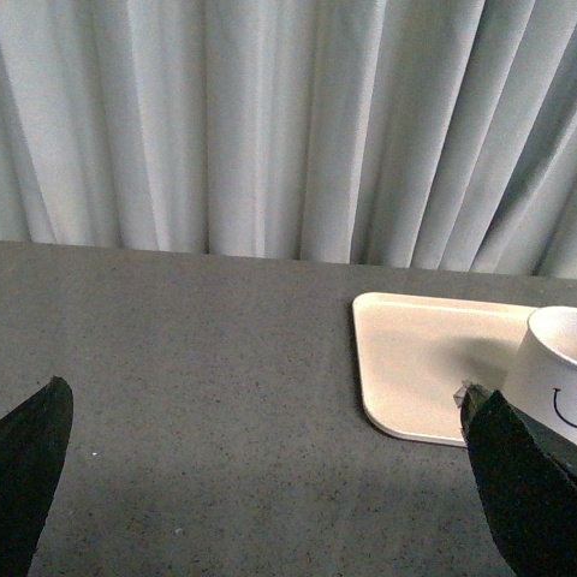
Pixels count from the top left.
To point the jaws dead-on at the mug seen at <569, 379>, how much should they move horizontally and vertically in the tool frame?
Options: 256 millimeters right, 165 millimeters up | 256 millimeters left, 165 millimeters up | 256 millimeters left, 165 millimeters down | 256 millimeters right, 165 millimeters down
256 millimeters right, 165 millimeters down
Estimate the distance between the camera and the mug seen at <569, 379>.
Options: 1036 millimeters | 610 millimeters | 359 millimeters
359 millimeters
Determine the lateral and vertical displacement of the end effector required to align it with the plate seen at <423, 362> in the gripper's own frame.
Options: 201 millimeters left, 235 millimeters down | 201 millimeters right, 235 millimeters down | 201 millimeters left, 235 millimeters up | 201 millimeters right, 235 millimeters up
201 millimeters right, 235 millimeters down
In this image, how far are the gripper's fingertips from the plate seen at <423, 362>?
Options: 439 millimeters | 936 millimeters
439 millimeters
